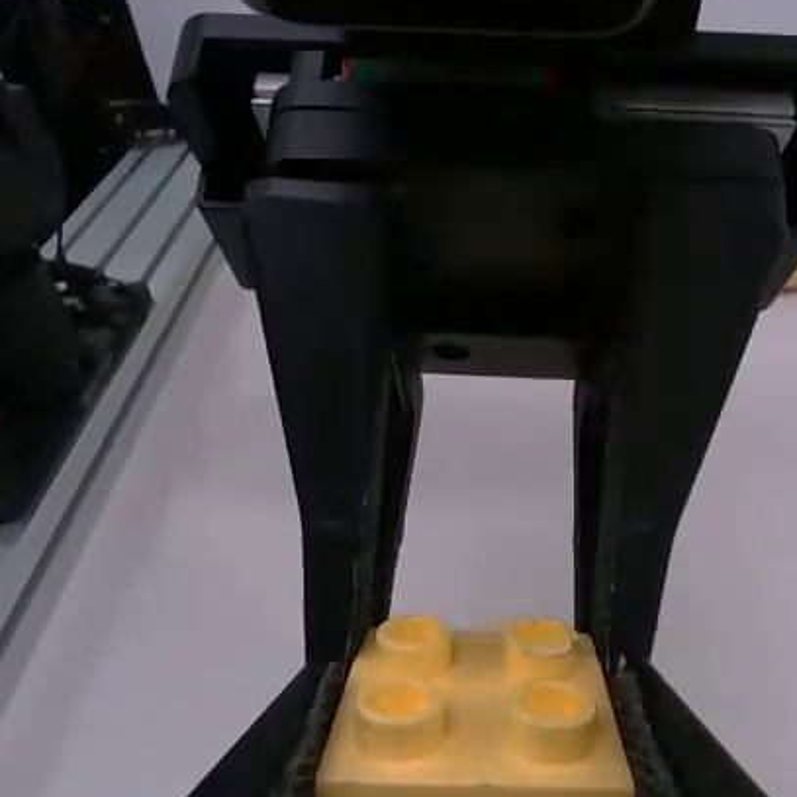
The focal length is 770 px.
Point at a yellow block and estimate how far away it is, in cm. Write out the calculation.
Pixel: (476, 764)
Opposite edges: (326, 749), (621, 749)
Size in pixels = 621 - 326 = 295 px
Actual size ≈ 3.0 cm
Distance = focal length · actual size / size in pixels = 770 · 3.0 / 295 = 7.8 cm
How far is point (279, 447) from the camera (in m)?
0.424
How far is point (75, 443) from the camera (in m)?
0.383
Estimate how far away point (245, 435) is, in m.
0.434
